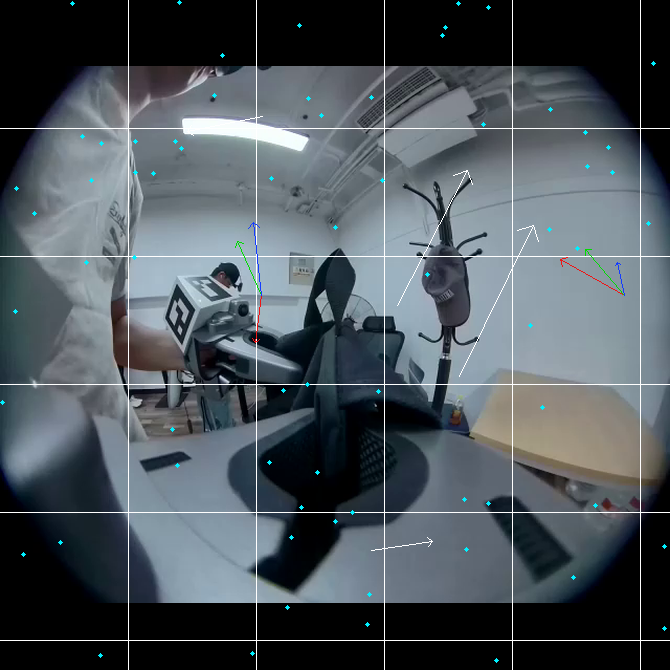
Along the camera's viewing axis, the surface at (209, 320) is 15 cm out.
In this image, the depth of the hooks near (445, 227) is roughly 49 cm.
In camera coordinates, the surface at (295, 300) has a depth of 257 cm.
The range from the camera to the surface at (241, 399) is 150 cm.
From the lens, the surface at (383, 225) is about 187 cm away.
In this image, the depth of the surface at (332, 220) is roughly 269 cm.
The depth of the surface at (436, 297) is 47 cm.
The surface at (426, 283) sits 48 cm from the camera.
